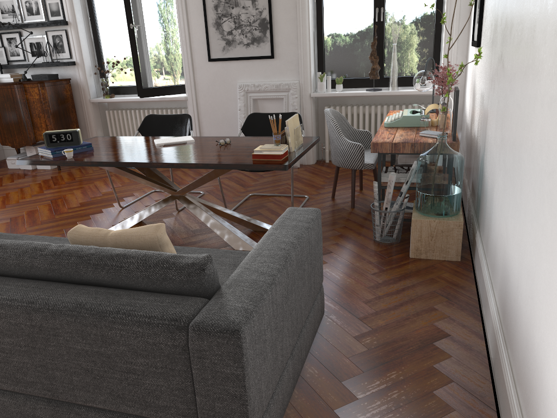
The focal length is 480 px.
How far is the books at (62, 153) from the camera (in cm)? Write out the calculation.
Endpoints: (38, 150), (92, 149)
Physical size ≈ 45.4 cm
Size in the image = √((92 − 38)² + (150 − 149)²) = 54 px
Distance from the camera = focal length × physical size ÷ size in the image = 480 × 45.4 ÷ 54 = 403.6 cm
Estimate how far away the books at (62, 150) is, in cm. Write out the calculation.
Endpoints: (38, 153), (92, 147)
Physical size ≈ 45.0 cm
Size in the image = √((92 − 38)² + (153 − 147)²) = 54 px
Distance from the camera = focal length × physical size ÷ size in the image = 480 × 45.0 ÷ 54 = 400.0 cm
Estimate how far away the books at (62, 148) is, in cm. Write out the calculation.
Endpoints: (39, 151), (91, 145)
Physical size ≈ 43.9 cm
Size in the image = √((91 − 39)² + (151 − 145)²) = 52 px
Distance from the camera = focal length × physical size ÷ size in the image = 480 × 43.9 ÷ 52 = 405.2 cm
